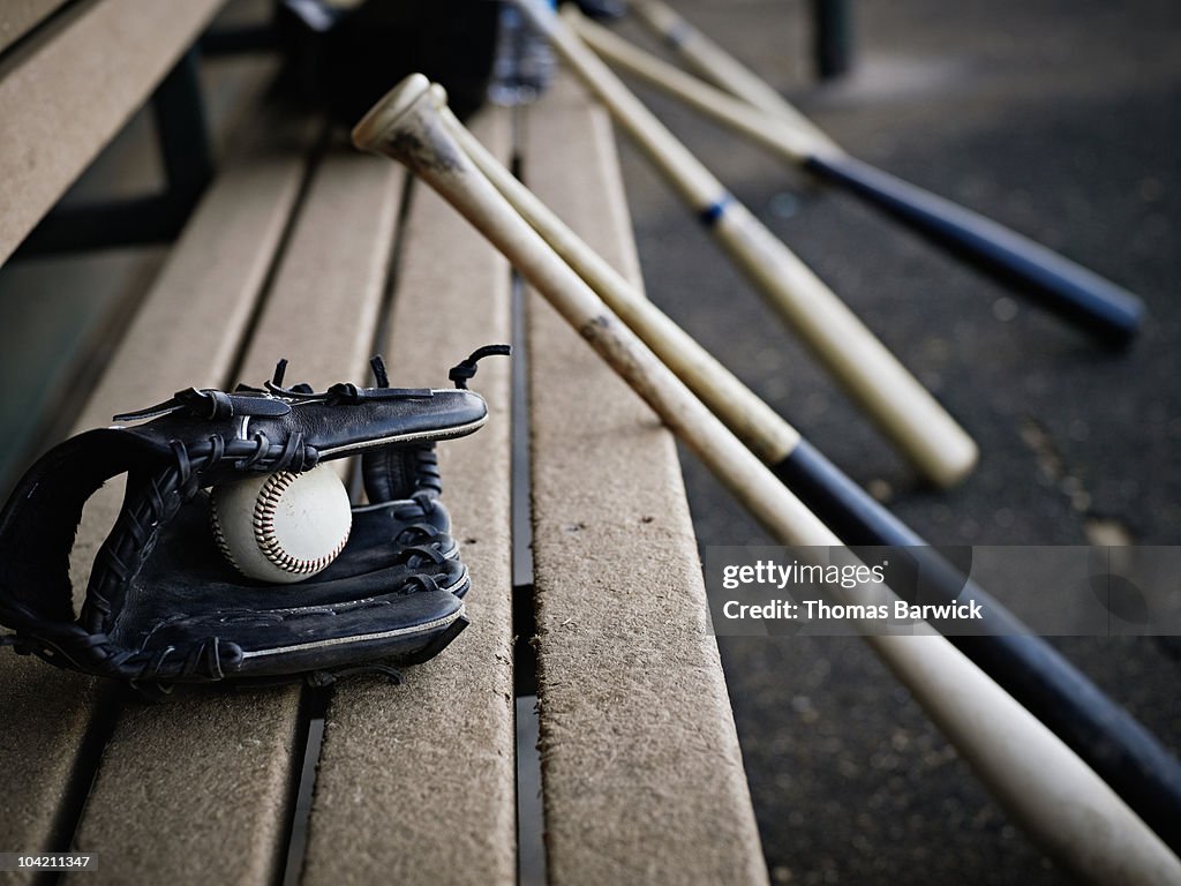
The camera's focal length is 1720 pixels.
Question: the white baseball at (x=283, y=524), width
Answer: 0.08m

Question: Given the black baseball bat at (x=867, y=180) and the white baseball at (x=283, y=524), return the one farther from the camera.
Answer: the black baseball bat

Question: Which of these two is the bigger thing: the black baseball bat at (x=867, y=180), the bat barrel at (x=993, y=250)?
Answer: the black baseball bat

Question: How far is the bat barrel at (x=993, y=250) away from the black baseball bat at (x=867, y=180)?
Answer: 0.17m

